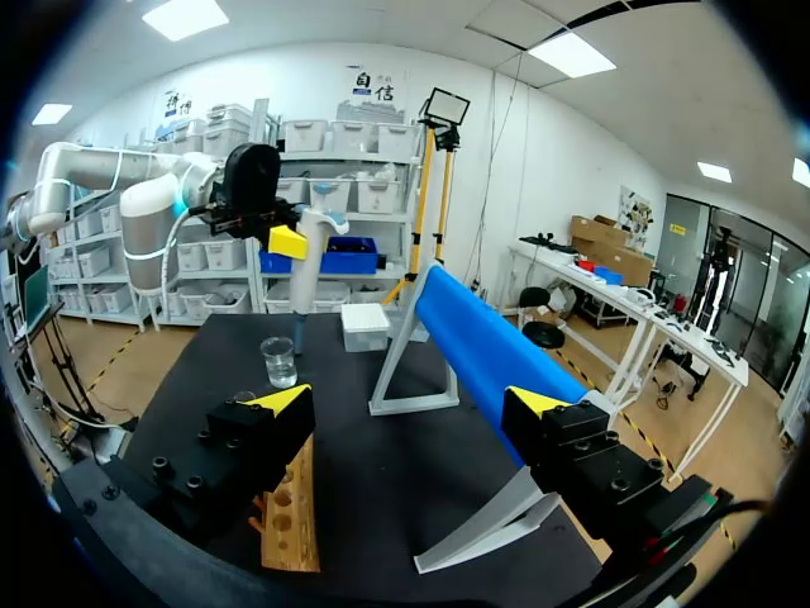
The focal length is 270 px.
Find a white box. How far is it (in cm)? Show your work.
Pixel: (365, 324)
Endpoints: (343, 329), (391, 325)
Span in pixels = sqrt((391 - 343)**2 + (329 - 325)**2) = 48 px
True span ~ 10.9 cm
Distance from the camera = focal length * true span / span in pixels = 270 * 10.9 / 48 = 61.3 cm
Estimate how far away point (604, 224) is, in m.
2.586
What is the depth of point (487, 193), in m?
2.430
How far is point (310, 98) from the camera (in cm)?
173.3
